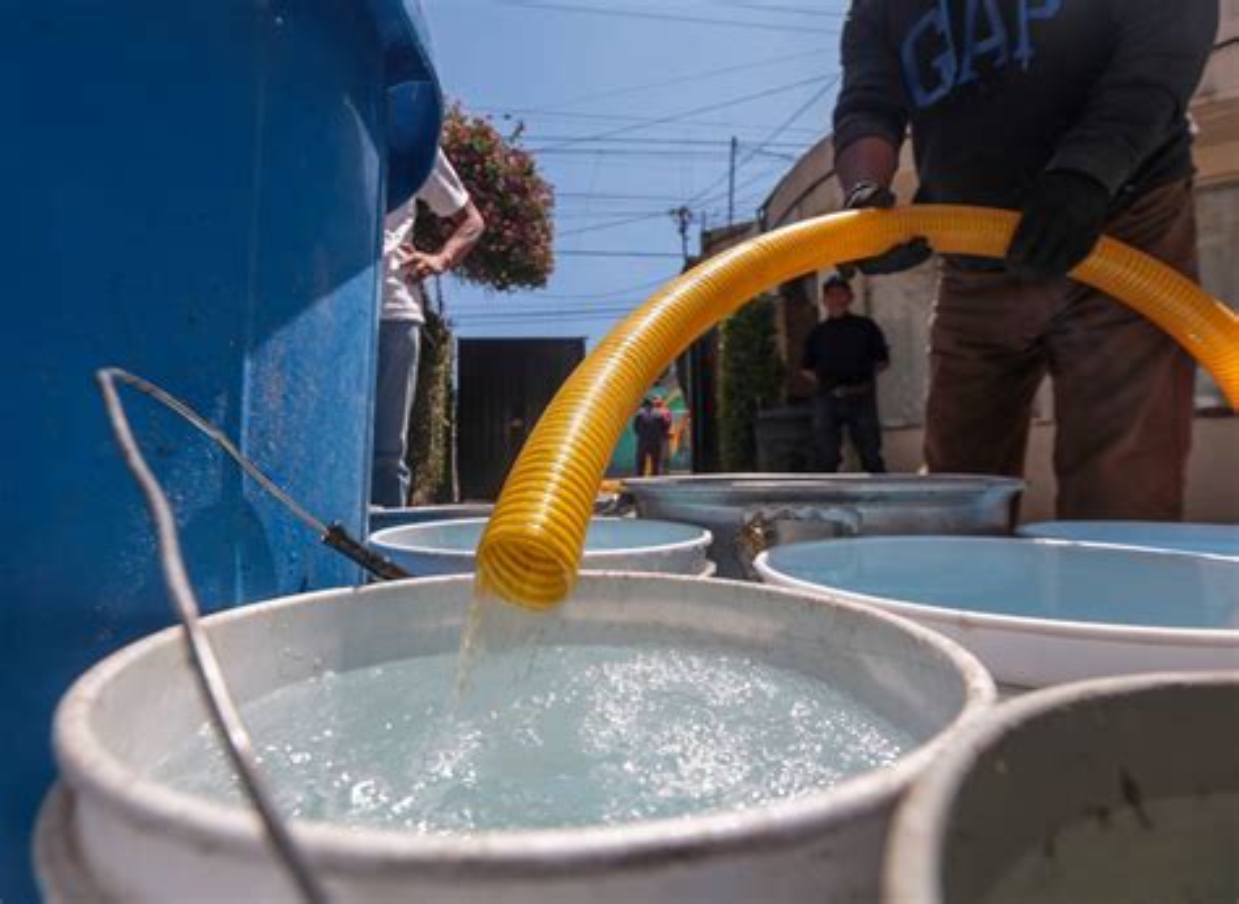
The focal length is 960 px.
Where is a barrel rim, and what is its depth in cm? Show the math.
Pixel: (500, 847)
Endpoints: (69, 785), (994, 698)
Apparent size = sqrt((994 - 69)**2 + (785 - 698)**2) = 929 px
True size ~ 30.9 cm
Distance = focal length * true size / apparent size = 960 * 30.9 / 929 = 31.9 cm
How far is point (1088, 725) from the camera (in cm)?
36.2
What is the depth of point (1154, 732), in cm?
37.2
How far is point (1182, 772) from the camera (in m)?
0.376
